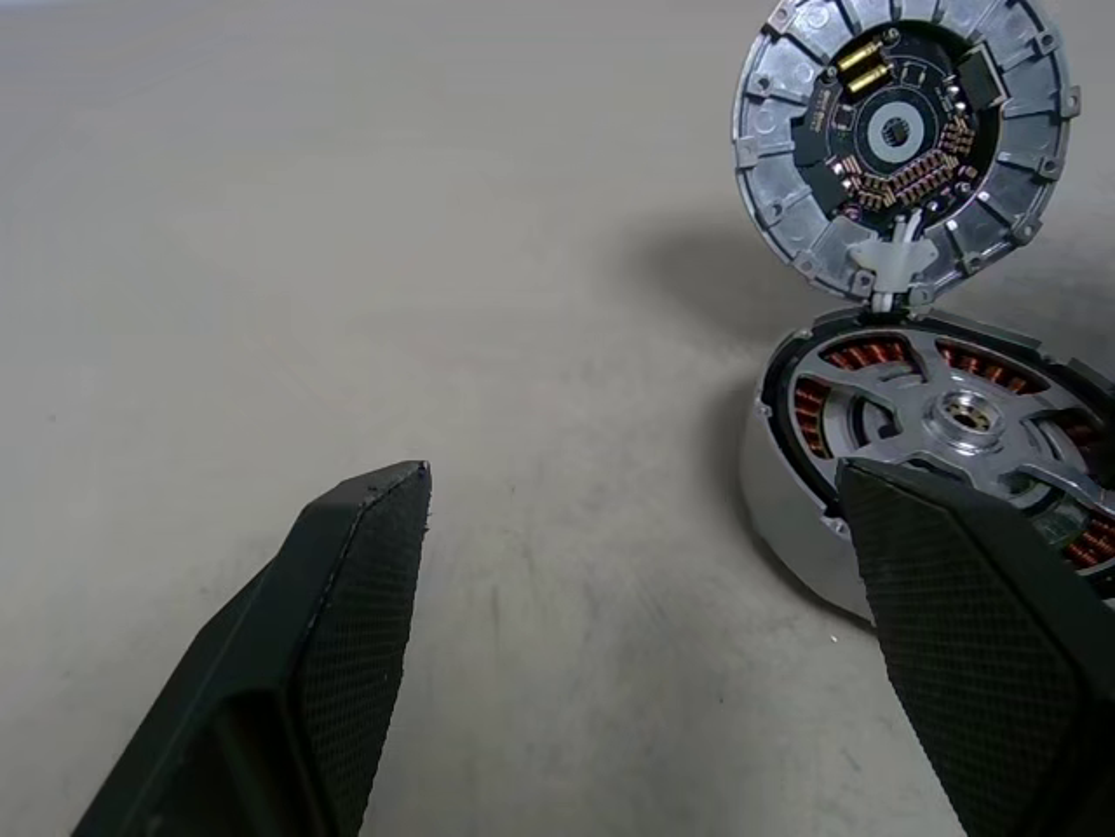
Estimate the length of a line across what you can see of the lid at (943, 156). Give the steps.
Actual size: about 8.6 cm
Edges: (736, 156), (1063, 156)
Apparent size = 1063 - 736 = 327 px
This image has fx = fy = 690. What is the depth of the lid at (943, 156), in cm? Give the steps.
Distance from the camera = focal length * actual size / apparent size = 690 * 8.6 / 327 = 18.1 cm
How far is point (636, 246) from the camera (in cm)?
26.9
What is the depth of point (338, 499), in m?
0.08
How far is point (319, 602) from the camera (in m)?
0.07
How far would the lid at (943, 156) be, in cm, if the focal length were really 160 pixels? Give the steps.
Distance from the camera = focal length * actual size / apparent size = 160 * 8.6 / 327 = 4.2 cm
